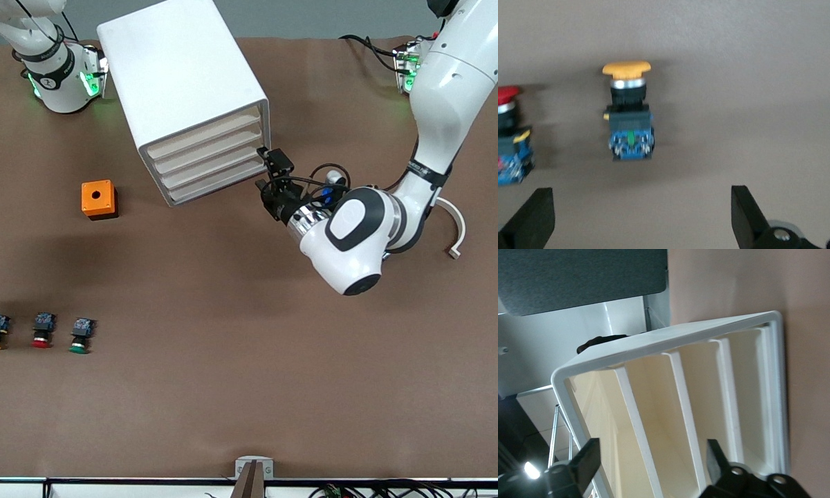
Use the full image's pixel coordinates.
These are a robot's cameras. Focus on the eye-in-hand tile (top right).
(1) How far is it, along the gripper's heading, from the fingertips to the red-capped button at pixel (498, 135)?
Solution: 89 mm
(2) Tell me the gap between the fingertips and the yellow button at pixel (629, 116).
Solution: 90 mm
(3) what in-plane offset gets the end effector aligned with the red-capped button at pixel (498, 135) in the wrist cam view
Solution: left 125 mm; up 5 mm
